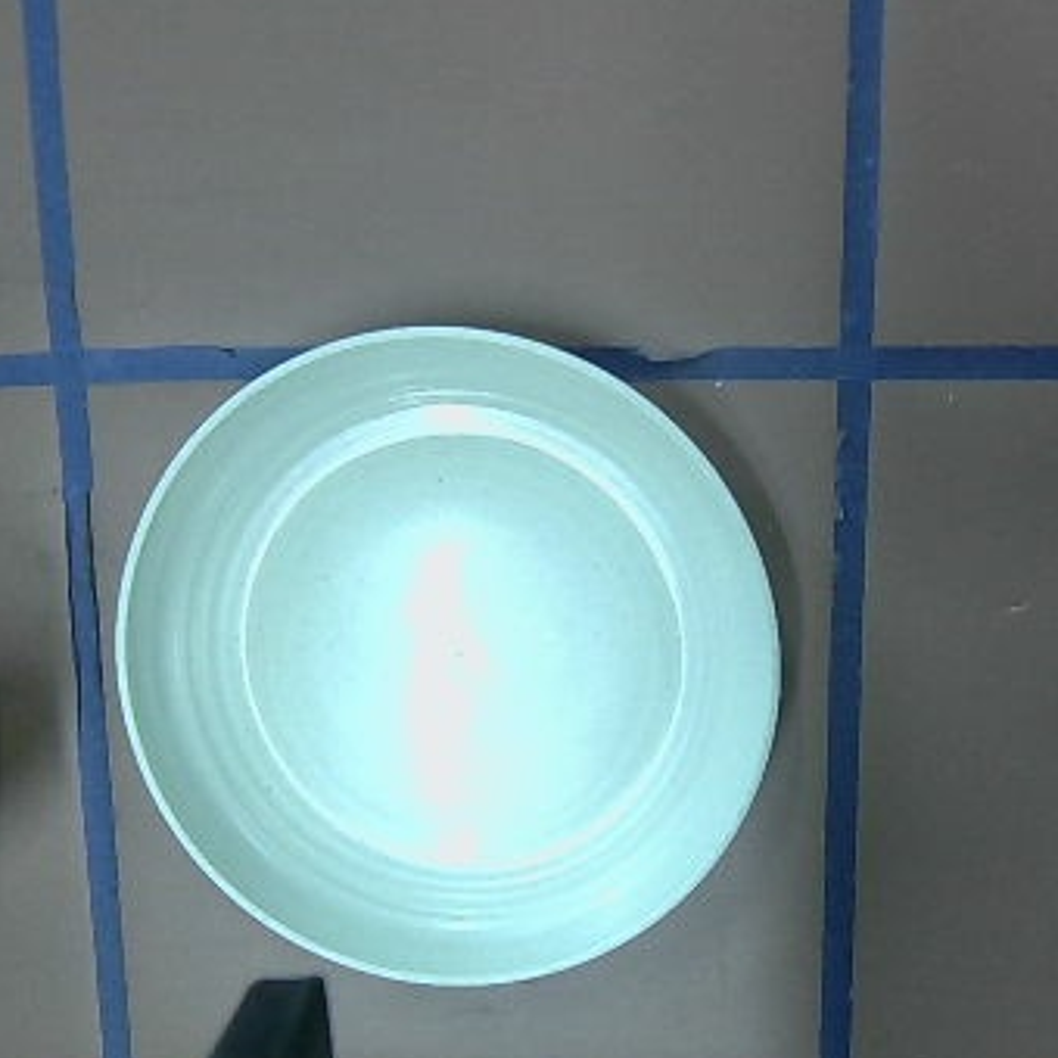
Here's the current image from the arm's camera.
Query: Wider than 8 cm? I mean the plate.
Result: Yes.
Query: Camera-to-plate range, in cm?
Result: Approx. 44.2 cm.
